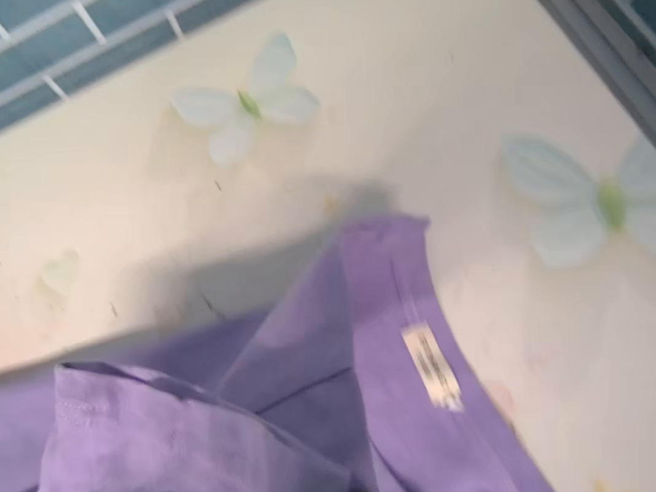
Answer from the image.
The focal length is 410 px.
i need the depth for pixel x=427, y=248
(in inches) Depth: 10.8 inches.
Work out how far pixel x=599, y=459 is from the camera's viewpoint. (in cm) 23.2 centimeters from the camera.
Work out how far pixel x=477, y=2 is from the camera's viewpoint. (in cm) Pixel x=477, y=2 sits about 33.6 centimeters away.
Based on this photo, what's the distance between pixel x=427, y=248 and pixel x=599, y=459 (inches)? Estimated: 5.2 inches.
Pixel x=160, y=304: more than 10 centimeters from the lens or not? Yes
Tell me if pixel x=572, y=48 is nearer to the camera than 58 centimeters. Yes
